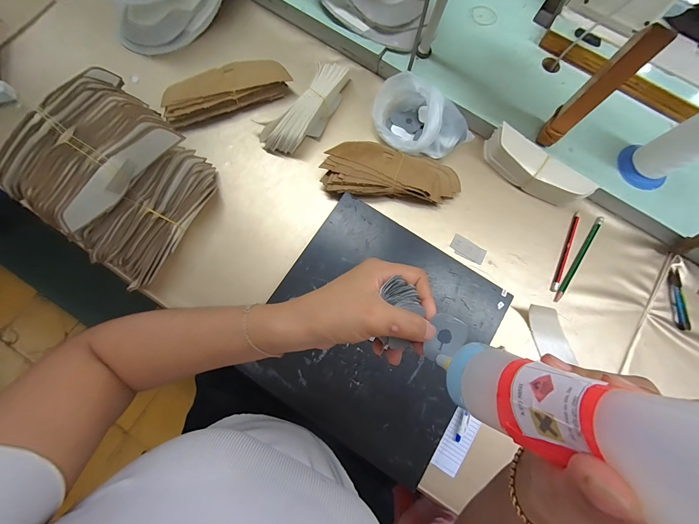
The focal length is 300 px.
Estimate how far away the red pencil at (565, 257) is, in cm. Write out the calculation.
Edges: (578, 213), (553, 291)
Actual size parallel to the image plane ~ 13.4 cm
Size in pixels = sqrt((578 - 553)**2 + (291 - 213)**2) = 82 px
Depth = focal length * actual size / size in pixels = 300 * 13.4 / 82 = 49.0 cm
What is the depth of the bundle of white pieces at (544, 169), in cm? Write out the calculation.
Edges: (488, 139), (579, 200)
Actual size parallel to the image plane ~ 17.9 cm
Size in pixels = sqrt((579 - 488)**2 + (200 - 139)**2) = 110 px
Depth = focal length * actual size / size in pixels = 300 * 17.9 / 110 = 48.8 cm
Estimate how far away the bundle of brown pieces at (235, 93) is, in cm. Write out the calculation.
Edges: (162, 113), (289, 74)
Actual size parallel to the image plane ~ 22.3 cm
Size in pixels = sqrt((289 - 162)**2 + (113 - 74)**2) = 133 px
Depth = focal length * actual size / size in pixels = 300 * 22.3 / 133 = 50.3 cm
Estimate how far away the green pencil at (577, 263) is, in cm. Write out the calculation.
Edges: (602, 216), (555, 302)
Actual size parallel to the image plane ~ 15.8 cm
Size in pixels = sqrt((602 - 555)**2 + (302 - 216)**2) = 98 px
Depth = focal length * actual size / size in pixels = 300 * 15.8 / 98 = 48.4 cm
